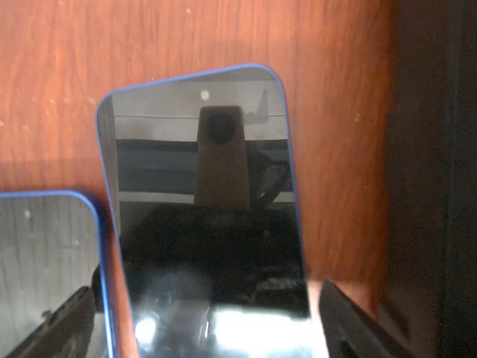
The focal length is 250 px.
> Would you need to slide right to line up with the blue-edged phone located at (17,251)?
nope
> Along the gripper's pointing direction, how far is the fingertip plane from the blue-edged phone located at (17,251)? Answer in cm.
1.7 centimeters
